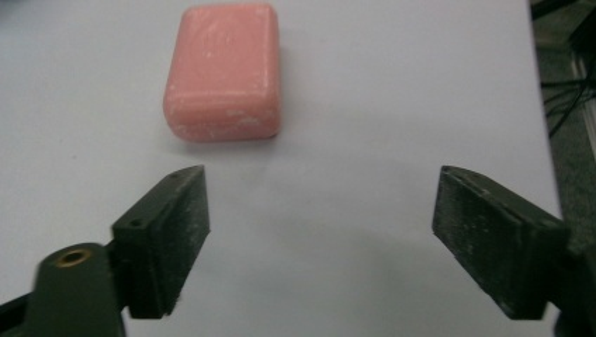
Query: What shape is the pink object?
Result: It is a rectangular block with rounded corners and edges.
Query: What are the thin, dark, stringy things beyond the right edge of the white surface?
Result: Black cables
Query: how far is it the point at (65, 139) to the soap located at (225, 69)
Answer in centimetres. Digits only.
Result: 9.6
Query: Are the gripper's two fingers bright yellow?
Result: No, the gripper's fingers are black.
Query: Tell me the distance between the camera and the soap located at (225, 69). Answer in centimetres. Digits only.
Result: 14.0
